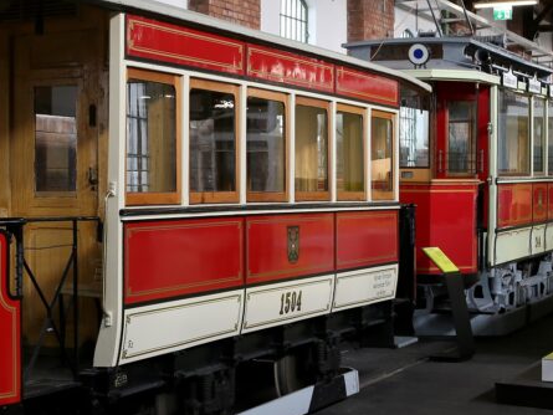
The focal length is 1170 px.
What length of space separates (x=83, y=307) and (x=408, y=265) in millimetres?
5299

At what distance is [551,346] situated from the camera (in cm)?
1329

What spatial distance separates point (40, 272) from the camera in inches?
271

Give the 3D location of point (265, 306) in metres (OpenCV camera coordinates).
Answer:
(-0.08, 0.68, 8.03)

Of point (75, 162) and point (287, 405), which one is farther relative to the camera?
point (287, 405)

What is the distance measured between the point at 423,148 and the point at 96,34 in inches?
278

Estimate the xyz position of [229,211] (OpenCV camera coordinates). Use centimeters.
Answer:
(-30, 3, 747)

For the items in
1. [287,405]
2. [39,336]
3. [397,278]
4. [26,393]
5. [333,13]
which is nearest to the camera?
[26,393]

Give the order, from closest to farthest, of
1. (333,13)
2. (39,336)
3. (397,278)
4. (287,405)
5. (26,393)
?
(26,393) → (39,336) → (287,405) → (397,278) → (333,13)

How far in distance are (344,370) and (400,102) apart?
3.70m

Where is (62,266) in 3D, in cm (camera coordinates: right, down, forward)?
(-127, 35, 688)

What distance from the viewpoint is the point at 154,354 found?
662cm

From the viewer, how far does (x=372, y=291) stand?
10065mm

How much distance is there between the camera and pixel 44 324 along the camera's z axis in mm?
6838

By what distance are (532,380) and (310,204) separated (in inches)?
105

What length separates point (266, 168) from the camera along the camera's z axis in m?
8.05

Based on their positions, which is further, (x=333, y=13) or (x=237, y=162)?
(x=333, y=13)

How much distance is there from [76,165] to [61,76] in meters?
0.54

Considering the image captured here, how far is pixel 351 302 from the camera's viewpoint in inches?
378

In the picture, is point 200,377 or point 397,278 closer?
point 200,377

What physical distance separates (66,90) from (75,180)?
0.54m

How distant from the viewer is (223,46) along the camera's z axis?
7.40 metres

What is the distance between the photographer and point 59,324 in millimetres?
6829
